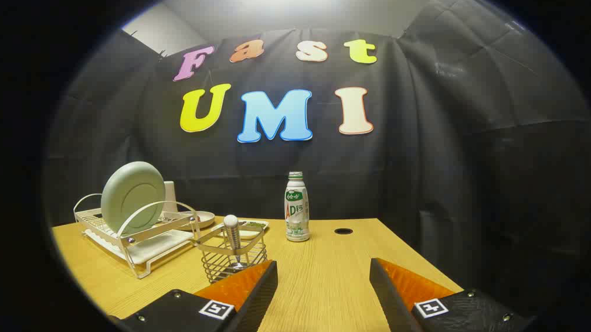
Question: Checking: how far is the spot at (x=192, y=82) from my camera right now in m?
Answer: roughly 0.99 m

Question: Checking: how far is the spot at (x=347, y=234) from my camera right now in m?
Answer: roughly 0.48 m

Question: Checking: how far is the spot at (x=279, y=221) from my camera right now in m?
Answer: roughly 0.66 m

